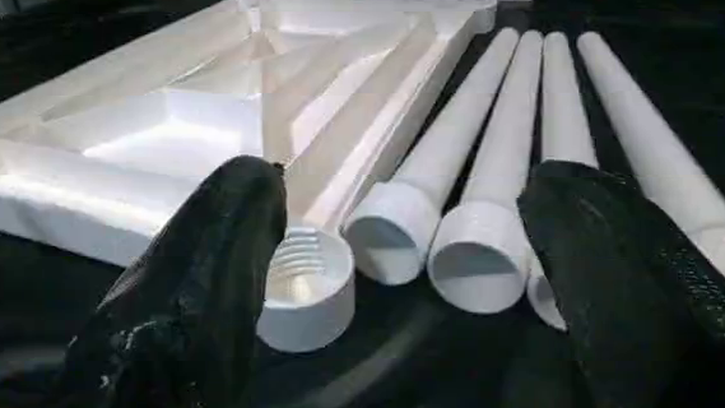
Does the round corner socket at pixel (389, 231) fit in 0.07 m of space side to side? Yes.
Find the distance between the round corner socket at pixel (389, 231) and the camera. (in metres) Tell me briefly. Its depth is about 0.29 m.
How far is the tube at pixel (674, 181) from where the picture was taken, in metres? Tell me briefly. Approximately 0.29 m.
